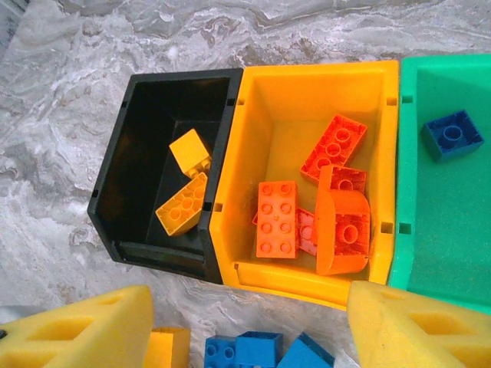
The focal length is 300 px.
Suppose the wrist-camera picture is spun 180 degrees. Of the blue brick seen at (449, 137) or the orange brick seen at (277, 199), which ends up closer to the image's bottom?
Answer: the blue brick
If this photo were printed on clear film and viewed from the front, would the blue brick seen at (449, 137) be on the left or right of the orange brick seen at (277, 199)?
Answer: right
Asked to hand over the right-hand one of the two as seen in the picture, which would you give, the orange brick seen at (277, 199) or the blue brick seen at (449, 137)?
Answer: the blue brick
